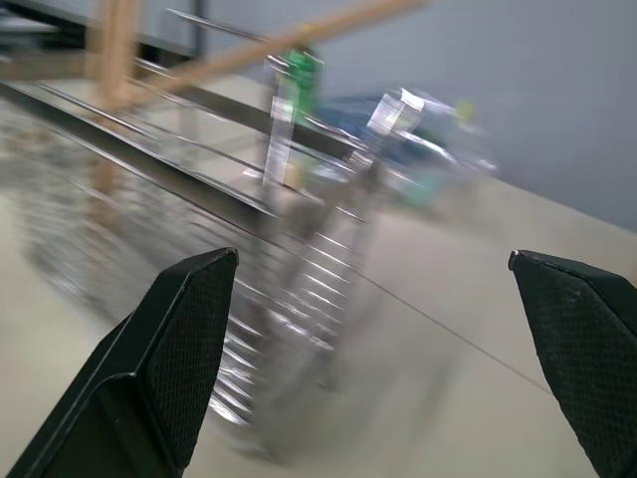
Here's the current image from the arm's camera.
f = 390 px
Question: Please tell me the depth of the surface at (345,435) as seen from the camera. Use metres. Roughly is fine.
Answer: approximately 0.22 metres

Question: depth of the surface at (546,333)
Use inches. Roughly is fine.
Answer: approximately 3 inches

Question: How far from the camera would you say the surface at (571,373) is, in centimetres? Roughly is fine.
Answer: approximately 8 centimetres

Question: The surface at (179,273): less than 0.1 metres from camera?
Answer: yes

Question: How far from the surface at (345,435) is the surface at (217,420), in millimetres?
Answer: approximately 71 millimetres

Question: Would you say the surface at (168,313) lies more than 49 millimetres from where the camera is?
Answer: yes

